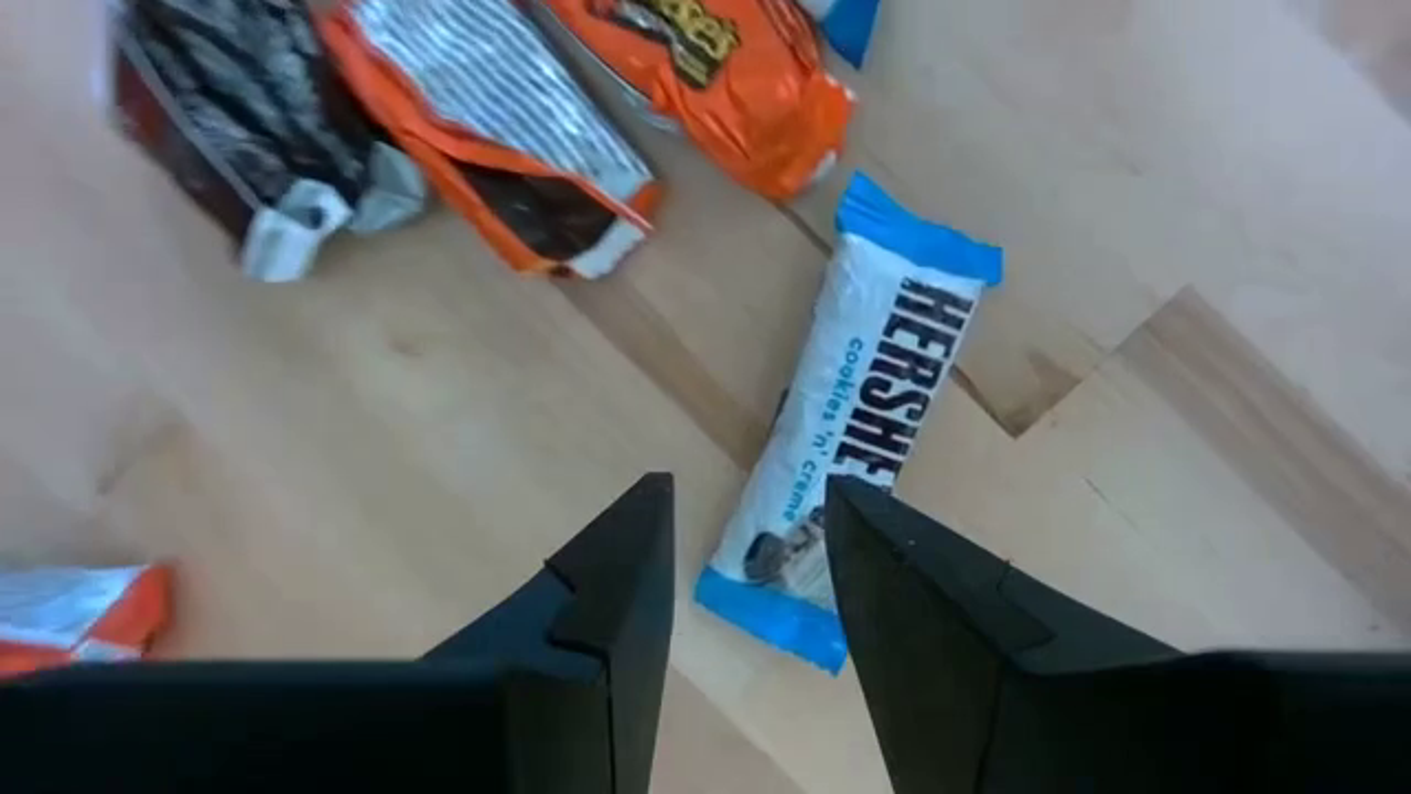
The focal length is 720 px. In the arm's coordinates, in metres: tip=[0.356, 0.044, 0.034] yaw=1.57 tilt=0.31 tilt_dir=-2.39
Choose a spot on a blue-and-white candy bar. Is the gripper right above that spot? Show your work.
Blue-and-white candy bar: at (860, 442)
Where the gripper would land: (791, 470)
Offset right in the image ≈ 0.013 m
Offset up in the image ≈ 0.006 m
Image right, in the arm's axes = (cos(yaw), sin(yaw)) = (cos(1.57), sin(1.57)) = (0.001, 1.000)
Image up, in the arm's axes = (-sin(yaw), cos(yaw)) = (-1.000, 0.001)
Move = offset right × image right + offset up × image up = 0.013 × (0.001, 1.000) + 0.006 × (-1.000, 0.001) = (-0.006, 0.013) m
Goal = tip + move = (0.356, 0.044) + (-0.006, 0.013) = (0.350, 0.057) m
Distance to move = √((-0.006)² + 0.013²) = 0.014 m
Lined up (within 0.02 m)? 0.014 < 0.02, so yes
